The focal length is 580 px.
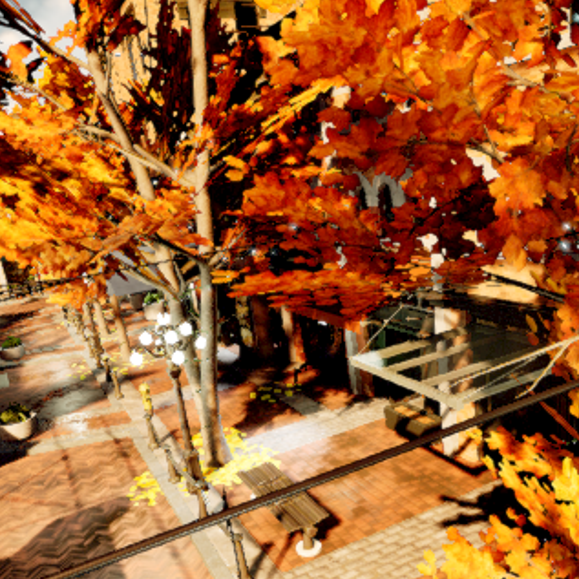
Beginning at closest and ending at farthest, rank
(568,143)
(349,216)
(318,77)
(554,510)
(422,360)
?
(318,77) < (568,143) < (349,216) < (554,510) < (422,360)

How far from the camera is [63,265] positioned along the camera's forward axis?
9439mm

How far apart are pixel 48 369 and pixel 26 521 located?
12123 millimetres

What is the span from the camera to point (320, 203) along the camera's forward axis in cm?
283

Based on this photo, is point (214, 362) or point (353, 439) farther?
point (353, 439)

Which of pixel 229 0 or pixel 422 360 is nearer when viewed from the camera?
pixel 422 360

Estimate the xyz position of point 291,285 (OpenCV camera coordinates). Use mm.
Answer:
(9, -5, 2594)

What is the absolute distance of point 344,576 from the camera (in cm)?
834

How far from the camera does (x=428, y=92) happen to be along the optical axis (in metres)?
1.84

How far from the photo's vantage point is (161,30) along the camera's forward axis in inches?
418

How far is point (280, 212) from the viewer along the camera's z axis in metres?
2.98

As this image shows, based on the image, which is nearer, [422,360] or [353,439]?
[422,360]

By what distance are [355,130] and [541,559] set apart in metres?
3.11

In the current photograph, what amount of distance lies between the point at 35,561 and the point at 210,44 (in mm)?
10636

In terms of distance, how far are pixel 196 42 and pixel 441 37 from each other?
9.32 m

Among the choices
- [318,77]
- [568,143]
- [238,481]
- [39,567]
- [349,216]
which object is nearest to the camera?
[318,77]

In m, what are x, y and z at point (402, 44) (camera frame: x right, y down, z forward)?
(0.32, -0.68, 1.73)

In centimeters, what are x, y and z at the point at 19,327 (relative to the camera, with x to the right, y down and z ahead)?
(-1487, 224, 3221)

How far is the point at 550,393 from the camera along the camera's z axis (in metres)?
2.02

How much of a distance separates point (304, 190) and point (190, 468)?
380 inches

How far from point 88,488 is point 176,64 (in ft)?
29.1

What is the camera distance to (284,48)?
37.9 feet

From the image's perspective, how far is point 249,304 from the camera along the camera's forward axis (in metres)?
18.8
